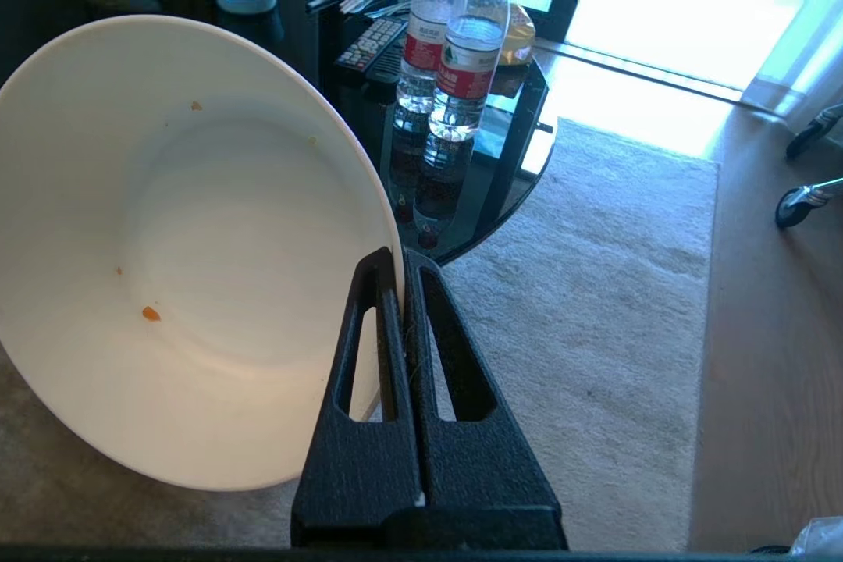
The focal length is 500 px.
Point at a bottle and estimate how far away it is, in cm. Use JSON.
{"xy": [457, 96], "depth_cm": 58.1}
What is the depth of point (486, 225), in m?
0.545
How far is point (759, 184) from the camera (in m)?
1.339
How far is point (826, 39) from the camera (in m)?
1.436
